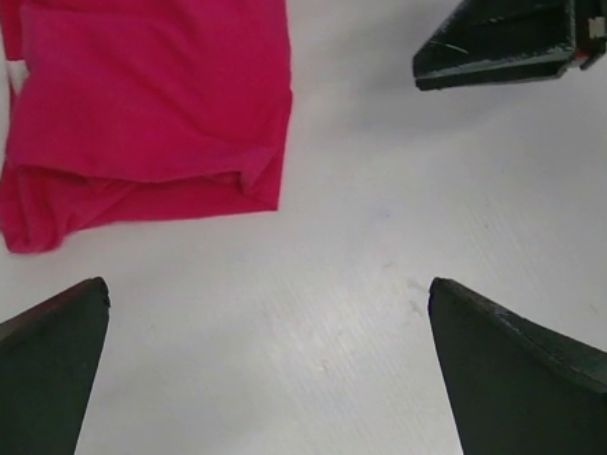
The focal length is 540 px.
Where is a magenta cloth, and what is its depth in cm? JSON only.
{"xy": [145, 29], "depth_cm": 36.5}
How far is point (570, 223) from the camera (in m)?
0.415
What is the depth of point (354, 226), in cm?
39.3
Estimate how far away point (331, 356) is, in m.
0.371
